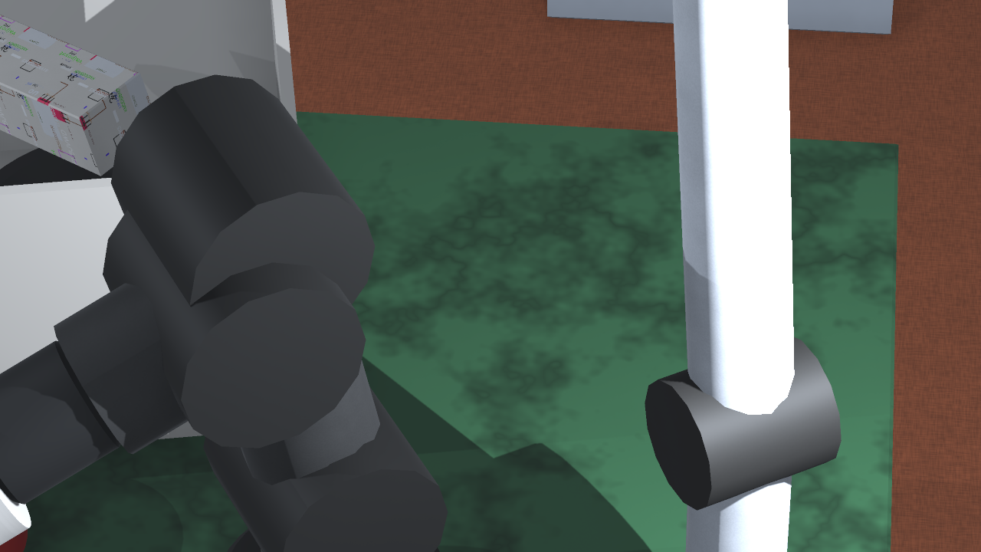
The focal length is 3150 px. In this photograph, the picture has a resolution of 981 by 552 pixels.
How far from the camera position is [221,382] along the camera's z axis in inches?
52.08

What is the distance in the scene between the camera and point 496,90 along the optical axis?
3.229 metres

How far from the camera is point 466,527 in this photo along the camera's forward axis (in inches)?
62.78

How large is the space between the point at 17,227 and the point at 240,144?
25.3 centimetres

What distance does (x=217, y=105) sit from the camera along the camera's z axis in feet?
4.434

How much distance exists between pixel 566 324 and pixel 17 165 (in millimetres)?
316

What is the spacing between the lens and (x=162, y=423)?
4.419 feet

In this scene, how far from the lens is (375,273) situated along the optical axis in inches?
68.79

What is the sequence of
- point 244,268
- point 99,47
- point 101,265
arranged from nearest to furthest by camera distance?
1. point 244,268
2. point 101,265
3. point 99,47

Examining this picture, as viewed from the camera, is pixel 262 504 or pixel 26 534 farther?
pixel 26 534

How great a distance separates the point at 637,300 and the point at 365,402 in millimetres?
327

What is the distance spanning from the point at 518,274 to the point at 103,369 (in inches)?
17.83

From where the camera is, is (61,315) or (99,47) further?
(99,47)

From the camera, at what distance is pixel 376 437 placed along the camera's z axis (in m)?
1.449

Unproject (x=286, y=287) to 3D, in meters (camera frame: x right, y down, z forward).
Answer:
(-0.085, 0.005, 1.309)

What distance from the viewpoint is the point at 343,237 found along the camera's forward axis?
133.2 centimetres

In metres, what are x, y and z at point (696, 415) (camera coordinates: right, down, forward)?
(0.089, 0.061, 1.365)

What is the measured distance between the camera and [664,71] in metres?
3.248

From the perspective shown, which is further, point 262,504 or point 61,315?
point 61,315

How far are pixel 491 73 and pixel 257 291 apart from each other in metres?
1.958

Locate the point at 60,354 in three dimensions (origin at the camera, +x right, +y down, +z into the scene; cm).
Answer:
(-18.3, 3.4, 134.5)

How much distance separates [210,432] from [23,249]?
10.20 inches

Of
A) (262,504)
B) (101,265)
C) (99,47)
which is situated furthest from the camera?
(99,47)
